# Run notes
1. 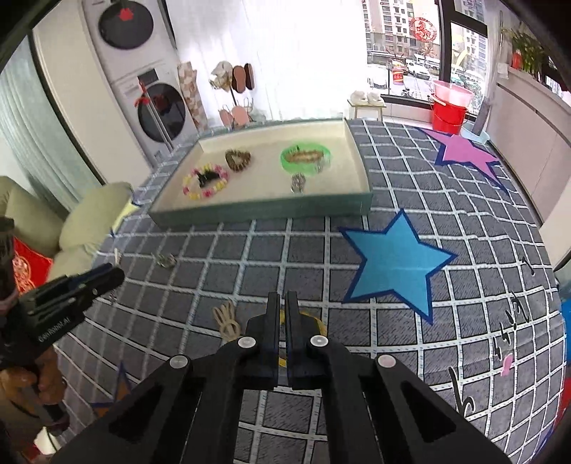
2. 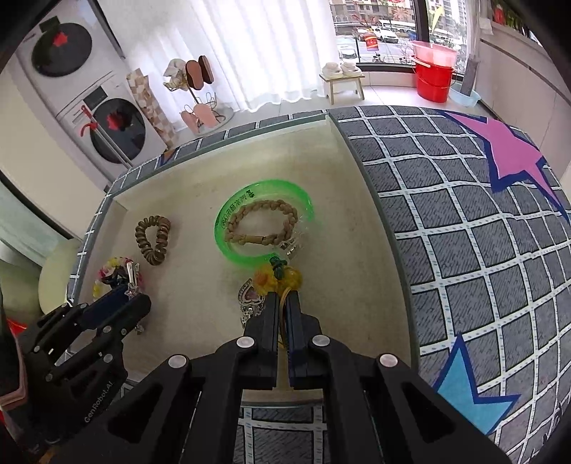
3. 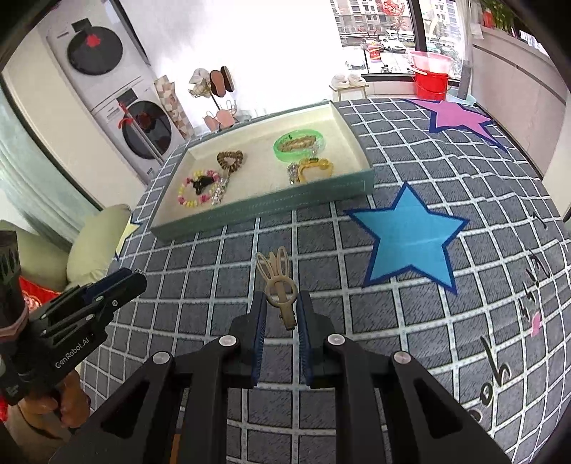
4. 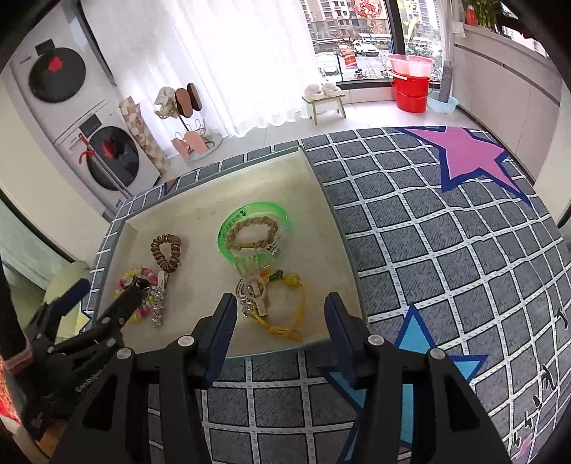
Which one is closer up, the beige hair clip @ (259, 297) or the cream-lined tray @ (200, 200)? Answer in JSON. {"result": "beige hair clip"}
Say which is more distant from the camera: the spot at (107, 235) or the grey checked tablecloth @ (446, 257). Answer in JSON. {"result": "spot at (107, 235)"}
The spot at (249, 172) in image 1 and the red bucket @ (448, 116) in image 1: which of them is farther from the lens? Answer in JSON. {"result": "red bucket @ (448, 116) in image 1"}
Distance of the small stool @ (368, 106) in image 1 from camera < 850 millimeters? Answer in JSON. {"result": false}
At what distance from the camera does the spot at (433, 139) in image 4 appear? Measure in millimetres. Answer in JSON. {"result_mm": 236}
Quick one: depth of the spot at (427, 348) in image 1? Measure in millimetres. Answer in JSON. {"result_mm": 140}
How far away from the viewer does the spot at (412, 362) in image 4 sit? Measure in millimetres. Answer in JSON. {"result_mm": 59}
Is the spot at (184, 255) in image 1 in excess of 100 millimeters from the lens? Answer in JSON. {"result": true}
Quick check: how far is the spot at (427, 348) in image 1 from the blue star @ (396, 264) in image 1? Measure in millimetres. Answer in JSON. {"result_mm": 87}
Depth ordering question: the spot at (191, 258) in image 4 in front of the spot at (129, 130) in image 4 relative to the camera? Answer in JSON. {"result": true}
